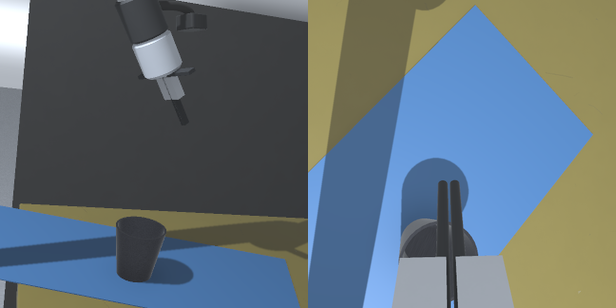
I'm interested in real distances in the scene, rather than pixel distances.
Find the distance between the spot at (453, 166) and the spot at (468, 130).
49 millimeters
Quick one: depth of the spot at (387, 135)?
357 millimeters
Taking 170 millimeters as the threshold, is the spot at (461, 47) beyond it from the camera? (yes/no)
Yes
